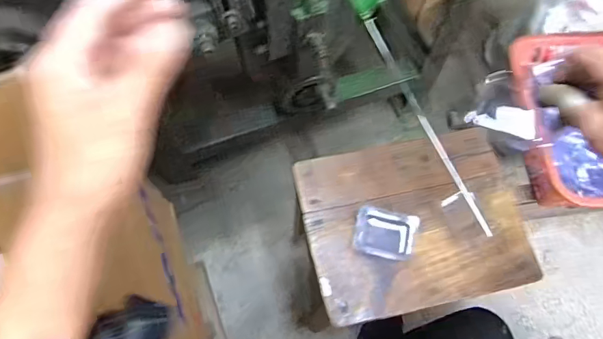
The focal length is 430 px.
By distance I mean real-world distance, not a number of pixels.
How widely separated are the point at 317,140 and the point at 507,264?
0.668 m

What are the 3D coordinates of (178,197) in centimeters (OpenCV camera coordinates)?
(-31.5, 7.1, 110.2)

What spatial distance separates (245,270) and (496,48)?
979 mm

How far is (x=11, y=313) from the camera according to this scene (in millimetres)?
202

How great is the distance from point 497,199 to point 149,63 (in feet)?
1.898

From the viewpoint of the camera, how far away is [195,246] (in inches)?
42.31

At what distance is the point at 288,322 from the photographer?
102.7 cm

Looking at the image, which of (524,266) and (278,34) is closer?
(524,266)

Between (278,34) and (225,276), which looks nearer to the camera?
(278,34)

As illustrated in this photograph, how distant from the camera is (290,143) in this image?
119.8 centimetres

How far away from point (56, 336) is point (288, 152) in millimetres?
993

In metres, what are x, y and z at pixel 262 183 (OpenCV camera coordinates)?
(-0.106, 0.038, 1.168)

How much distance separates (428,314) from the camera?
3.321 ft

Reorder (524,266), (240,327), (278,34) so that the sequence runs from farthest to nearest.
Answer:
(240,327) > (278,34) > (524,266)

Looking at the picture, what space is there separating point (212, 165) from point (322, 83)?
1.344 feet

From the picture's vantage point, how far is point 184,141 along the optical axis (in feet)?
3.439

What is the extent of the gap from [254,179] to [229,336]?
400 millimetres

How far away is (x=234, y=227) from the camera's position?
112.3cm

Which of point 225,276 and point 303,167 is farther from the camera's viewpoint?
point 225,276

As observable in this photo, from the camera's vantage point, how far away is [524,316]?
1.067 metres

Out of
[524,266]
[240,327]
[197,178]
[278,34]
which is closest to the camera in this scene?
[524,266]

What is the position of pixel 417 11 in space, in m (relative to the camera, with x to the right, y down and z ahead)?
(0.336, -0.459, 1.252)

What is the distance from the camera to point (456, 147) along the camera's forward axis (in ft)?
2.248
